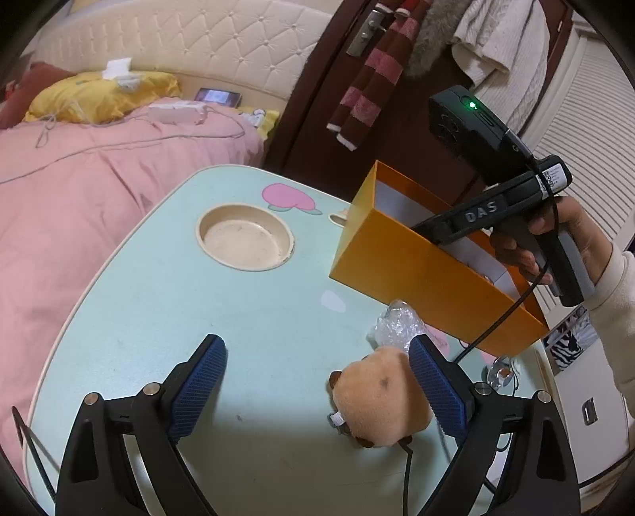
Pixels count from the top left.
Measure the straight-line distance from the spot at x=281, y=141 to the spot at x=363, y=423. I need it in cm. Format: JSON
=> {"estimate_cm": 82.6}
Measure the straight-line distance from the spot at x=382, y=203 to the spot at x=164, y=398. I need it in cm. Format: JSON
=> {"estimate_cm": 24.5}
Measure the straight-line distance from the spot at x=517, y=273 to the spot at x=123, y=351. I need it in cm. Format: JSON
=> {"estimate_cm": 39.0}
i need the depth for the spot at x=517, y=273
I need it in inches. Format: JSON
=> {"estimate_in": 9.4}
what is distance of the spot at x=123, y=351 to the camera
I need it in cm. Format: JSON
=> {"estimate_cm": 8.8}
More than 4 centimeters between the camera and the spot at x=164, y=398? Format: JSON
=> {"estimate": true}
